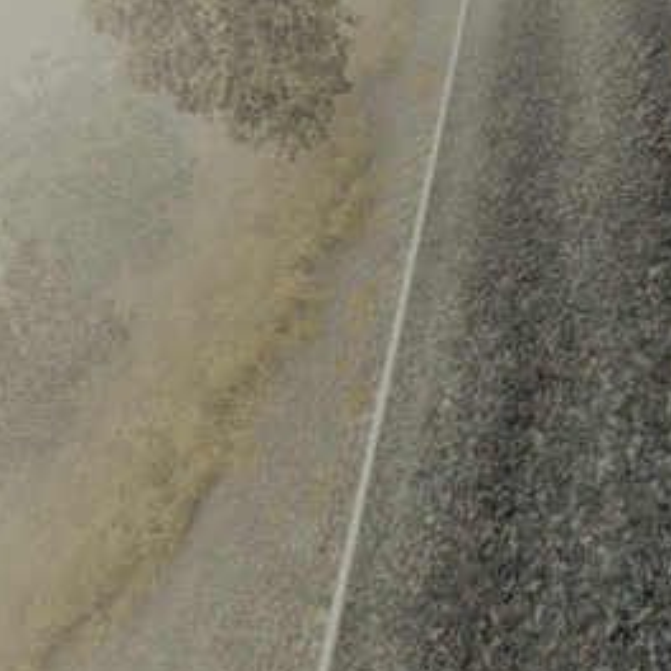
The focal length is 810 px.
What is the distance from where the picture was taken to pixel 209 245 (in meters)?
17.5

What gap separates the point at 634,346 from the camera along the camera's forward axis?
17.1 ft

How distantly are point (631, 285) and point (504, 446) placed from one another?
4.62 ft

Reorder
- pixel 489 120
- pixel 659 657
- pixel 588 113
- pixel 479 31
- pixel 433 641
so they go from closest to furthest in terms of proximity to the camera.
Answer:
pixel 659 657, pixel 433 641, pixel 588 113, pixel 489 120, pixel 479 31

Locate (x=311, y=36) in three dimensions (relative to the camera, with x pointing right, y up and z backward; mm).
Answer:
(-385, 4695, -12209)

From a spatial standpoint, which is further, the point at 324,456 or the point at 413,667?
the point at 324,456

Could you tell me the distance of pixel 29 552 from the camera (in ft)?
50.7

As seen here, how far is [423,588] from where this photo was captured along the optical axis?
575 centimetres

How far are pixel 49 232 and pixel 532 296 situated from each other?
19.3 meters

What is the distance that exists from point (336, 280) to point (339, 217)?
105 cm

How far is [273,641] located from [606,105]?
18.3 ft

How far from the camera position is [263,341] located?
11.4 metres

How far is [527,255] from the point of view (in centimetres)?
693

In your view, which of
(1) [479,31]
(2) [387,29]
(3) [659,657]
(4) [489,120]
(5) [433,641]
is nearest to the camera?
(3) [659,657]

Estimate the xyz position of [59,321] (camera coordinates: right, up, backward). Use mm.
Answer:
(-6210, 411, -18367)

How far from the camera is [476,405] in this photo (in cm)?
637

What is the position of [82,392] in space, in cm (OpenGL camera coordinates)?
(-618, -128, -2014)

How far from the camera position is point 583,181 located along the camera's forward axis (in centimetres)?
681

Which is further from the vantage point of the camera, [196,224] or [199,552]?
[196,224]

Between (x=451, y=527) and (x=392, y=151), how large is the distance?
779 cm

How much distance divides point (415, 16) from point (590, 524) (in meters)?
13.8

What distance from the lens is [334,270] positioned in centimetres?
1146

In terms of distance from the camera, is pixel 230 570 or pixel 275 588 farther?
pixel 230 570
